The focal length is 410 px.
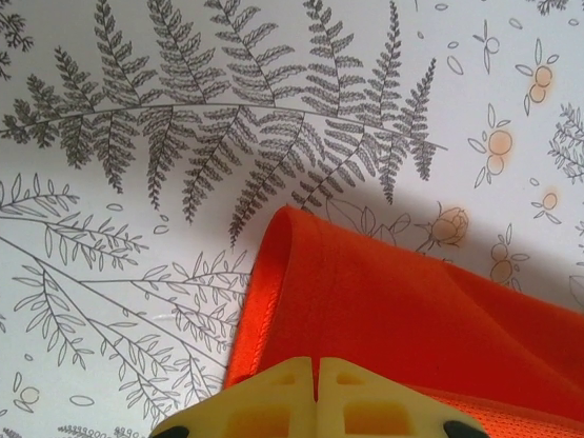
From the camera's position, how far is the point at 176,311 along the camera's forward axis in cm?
15.3

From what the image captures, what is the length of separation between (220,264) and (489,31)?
14.9 centimetres

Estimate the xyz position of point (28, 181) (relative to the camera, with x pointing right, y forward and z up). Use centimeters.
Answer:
(-8.5, 13.5, 1.2)

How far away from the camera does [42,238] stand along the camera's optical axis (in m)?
0.138

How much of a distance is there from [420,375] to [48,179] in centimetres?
13.9

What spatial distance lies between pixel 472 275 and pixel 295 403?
5.20 inches

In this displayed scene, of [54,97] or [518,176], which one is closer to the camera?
[54,97]

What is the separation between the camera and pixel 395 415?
0.069 meters

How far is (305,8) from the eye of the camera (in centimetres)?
15.1

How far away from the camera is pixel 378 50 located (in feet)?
0.526

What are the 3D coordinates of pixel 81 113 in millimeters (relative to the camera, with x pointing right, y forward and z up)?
(-69, 136, 34)

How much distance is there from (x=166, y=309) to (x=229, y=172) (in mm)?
56

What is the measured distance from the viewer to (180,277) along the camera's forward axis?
152mm

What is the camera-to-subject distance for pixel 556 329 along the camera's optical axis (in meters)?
0.175

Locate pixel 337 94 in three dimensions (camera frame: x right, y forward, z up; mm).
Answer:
(18, 158, 48)

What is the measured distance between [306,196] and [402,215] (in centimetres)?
4.4

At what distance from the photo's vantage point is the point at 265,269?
15.8 cm

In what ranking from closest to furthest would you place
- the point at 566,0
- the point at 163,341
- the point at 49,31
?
1. the point at 49,31
2. the point at 163,341
3. the point at 566,0

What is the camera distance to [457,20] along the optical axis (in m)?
0.168

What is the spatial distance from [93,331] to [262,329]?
6.0 cm

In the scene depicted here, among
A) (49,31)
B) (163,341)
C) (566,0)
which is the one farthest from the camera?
(566,0)

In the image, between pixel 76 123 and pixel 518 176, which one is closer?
pixel 76 123

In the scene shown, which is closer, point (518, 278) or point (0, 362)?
point (0, 362)
